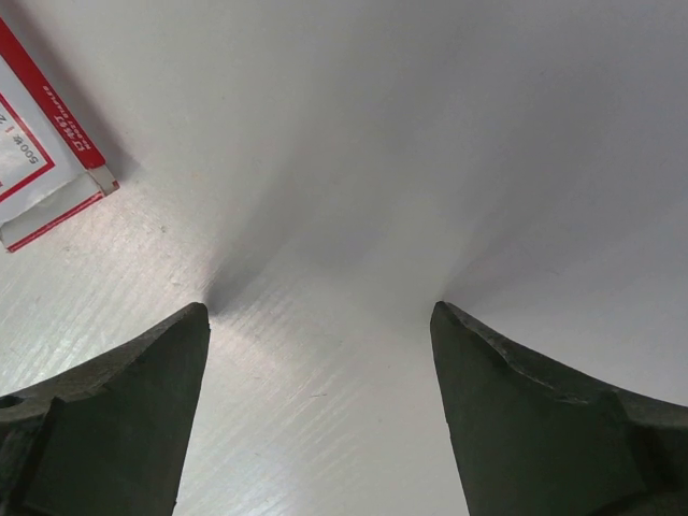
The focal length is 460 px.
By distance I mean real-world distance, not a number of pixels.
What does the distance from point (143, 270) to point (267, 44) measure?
79 mm

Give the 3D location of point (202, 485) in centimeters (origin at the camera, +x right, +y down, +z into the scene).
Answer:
(-5.8, 9.2, 18.4)

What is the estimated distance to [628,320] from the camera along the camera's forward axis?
0.155 metres

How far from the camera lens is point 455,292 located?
150 millimetres

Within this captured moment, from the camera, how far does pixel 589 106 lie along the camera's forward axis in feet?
0.420

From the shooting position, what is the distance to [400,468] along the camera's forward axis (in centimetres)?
18.1

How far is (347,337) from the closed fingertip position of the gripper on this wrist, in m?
0.015

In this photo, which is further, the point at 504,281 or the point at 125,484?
the point at 504,281

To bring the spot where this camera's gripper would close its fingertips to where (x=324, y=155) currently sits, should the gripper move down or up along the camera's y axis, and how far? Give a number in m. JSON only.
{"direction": "up", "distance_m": 0.047}

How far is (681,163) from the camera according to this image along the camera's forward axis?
0.135 metres

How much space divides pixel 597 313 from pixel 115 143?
15.9 cm

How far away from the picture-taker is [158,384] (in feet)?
0.329

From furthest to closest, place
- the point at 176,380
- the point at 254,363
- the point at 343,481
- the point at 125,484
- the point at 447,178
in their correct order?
the point at 343,481 > the point at 254,363 > the point at 447,178 > the point at 176,380 > the point at 125,484

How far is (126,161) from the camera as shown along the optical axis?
13.2 centimetres

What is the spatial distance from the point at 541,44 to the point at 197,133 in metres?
0.095

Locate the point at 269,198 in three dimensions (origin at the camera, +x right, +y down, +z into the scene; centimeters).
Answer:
(-2.2, -1.8, 13.7)

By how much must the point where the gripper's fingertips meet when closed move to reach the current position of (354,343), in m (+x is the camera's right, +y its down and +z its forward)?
(0.012, 0.012, 0.008)

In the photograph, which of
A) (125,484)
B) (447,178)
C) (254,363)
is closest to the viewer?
(125,484)

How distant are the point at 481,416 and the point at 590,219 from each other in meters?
0.073

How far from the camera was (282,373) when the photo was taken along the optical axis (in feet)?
0.532

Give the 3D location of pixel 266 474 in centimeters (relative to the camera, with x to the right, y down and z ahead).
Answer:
(-3.1, 8.6, 18.2)

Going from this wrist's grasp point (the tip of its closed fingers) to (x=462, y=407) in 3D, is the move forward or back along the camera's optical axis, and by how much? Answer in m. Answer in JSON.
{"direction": "back", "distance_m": 0.031}

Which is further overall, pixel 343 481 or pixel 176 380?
pixel 343 481

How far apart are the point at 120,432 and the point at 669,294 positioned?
0.530 feet

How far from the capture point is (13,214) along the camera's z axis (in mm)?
125

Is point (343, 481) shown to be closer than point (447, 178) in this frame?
No

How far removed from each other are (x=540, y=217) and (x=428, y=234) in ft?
0.110
